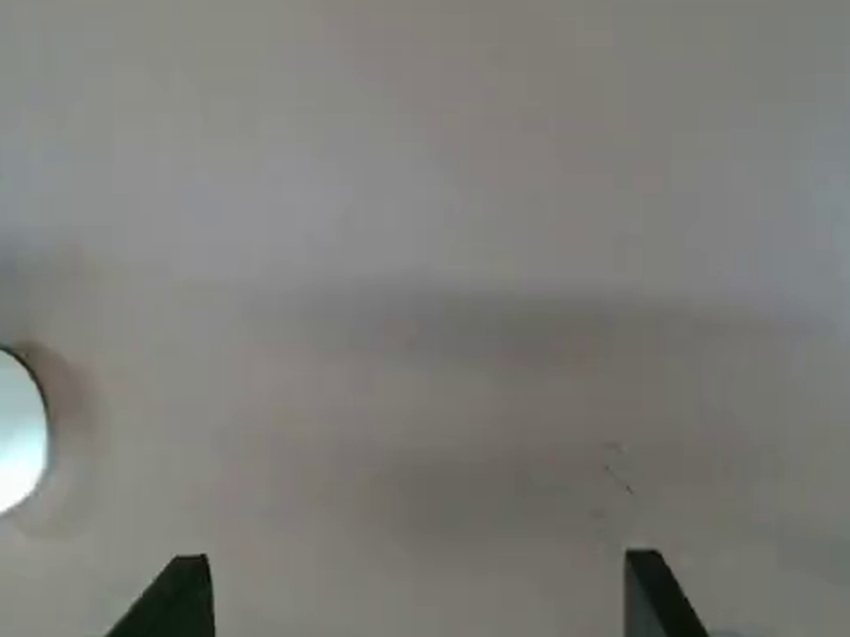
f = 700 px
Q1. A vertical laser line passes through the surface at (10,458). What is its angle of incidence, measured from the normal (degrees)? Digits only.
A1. 84

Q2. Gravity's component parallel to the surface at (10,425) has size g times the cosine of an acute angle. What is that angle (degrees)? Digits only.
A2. 10

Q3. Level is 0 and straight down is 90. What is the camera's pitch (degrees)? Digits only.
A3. 65

